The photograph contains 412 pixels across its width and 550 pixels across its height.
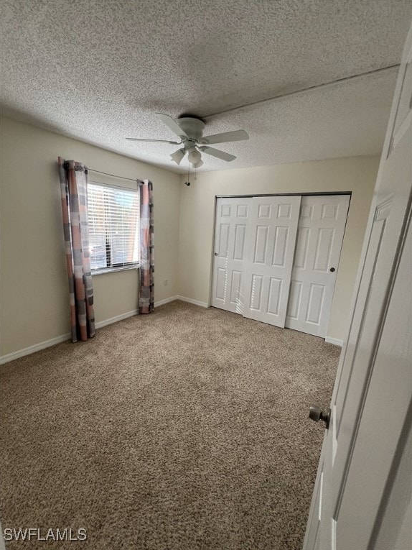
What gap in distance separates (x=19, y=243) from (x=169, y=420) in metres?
2.18

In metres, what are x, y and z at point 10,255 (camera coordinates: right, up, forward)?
(-1.91, 0.19, 2.16)

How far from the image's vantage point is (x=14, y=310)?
2244mm

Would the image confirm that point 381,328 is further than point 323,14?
No

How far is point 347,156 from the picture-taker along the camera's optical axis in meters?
2.61

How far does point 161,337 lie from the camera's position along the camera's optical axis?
2900 mm

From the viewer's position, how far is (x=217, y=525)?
112cm

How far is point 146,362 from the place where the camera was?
2367mm

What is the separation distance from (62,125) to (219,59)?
1.74m

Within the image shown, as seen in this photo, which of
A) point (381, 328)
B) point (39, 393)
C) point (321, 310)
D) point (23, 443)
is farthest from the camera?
point (321, 310)

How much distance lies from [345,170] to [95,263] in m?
3.35

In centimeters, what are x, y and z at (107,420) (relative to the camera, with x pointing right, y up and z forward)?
(-74, -109, 166)

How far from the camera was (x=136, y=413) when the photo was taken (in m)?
1.74

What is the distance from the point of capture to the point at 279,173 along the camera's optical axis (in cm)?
307

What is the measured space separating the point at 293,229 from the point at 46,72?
112 inches

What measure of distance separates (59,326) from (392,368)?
10.2 feet

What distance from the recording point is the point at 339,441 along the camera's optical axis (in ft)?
1.93

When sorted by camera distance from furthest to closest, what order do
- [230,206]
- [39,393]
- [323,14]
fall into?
[230,206], [39,393], [323,14]

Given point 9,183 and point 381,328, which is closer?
point 381,328

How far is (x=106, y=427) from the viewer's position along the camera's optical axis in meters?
1.61

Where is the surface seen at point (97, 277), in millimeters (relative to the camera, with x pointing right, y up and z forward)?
(-1451, -38, 2978)

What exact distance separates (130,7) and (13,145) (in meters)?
1.84
